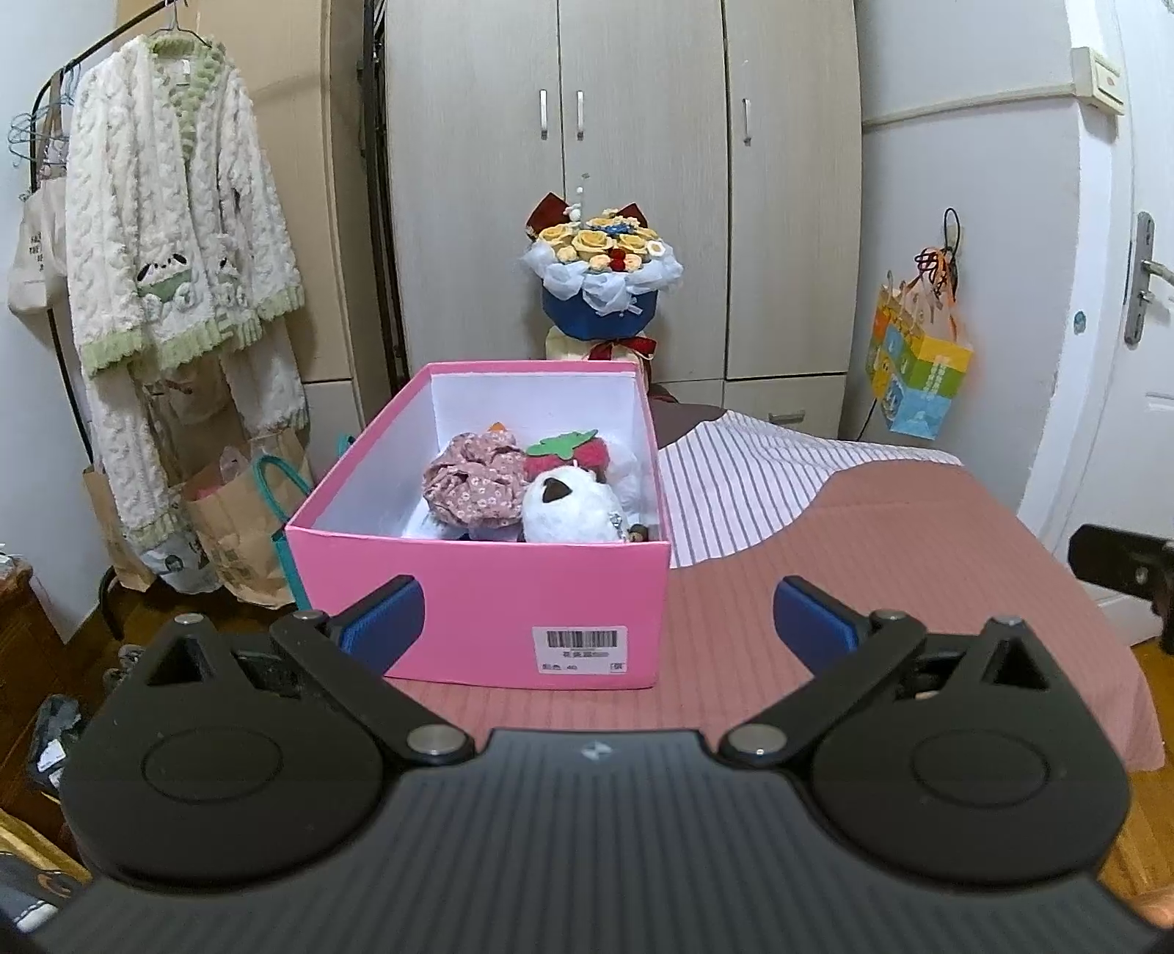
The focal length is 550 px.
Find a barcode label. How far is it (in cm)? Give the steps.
Pixel: (582, 649)
Edges: (535, 651), (628, 650)
Size in the image = √((628 − 535)² + (651 − 650)²) = 93 px
Real size ≈ 5.0 cm
Distance = focal length × real size ÷ size in the image = 550 × 5.0 ÷ 93 = 29.6 cm
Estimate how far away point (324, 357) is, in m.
1.178
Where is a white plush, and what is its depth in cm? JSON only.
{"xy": [569, 509], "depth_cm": 34.8}
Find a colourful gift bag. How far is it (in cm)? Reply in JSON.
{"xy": [916, 366], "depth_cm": 80.7}
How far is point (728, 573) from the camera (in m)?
0.395
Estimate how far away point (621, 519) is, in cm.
36.2
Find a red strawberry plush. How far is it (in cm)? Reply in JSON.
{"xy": [565, 456], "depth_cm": 41.1}
